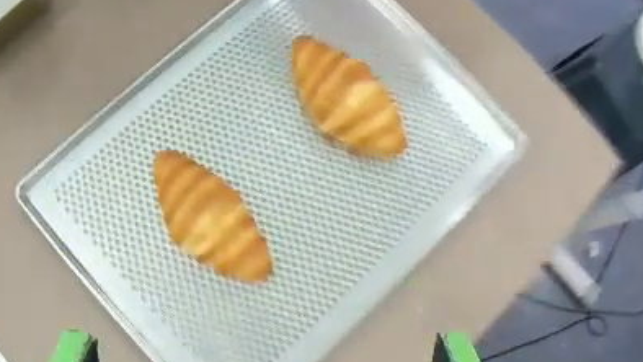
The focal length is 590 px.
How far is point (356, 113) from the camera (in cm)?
52.1
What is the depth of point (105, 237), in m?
0.532
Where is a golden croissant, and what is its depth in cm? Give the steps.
Pixel: (209, 220)
Endpoints: (153, 164), (266, 277)
Size in the image = √((266 - 153)² + (277 - 164)²) = 160 px
Physical size ≈ 14.2 cm
Distance from the camera = focal length · physical size / size in the image = 590 · 14.2 / 160 = 52.4 cm
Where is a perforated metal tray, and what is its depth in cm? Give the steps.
Pixel: (348, 220)
Endpoints: (118, 320), (427, 35)
Size in the image = √((427 - 118)² + (320 - 35)²) = 420 px
Physical size ≈ 41.1 cm
Distance from the camera = focal length · physical size / size in the image = 590 · 41.1 / 420 = 57.7 cm
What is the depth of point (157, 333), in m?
0.516
